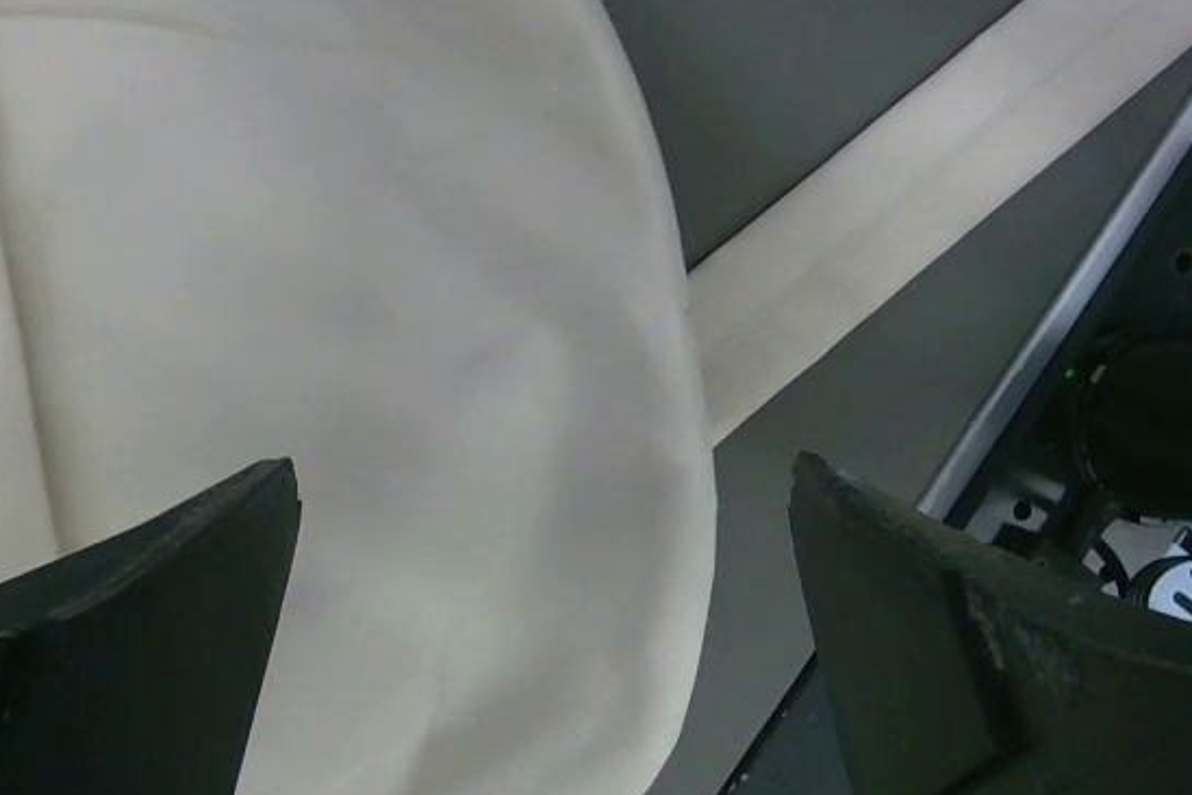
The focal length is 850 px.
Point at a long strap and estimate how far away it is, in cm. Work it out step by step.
Location: (958, 174)
Opposite edges: (917, 88), (1008, 198)
Size in the image = √((1008 - 917)² + (198 - 88)²) = 143 px
Real size ≈ 4.8 cm
Distance from the camera = focal length × real size / size in the image = 850 × 4.8 / 143 = 28.5 cm
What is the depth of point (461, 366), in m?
0.205
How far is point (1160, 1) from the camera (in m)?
0.279
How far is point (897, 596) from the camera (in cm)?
10.2
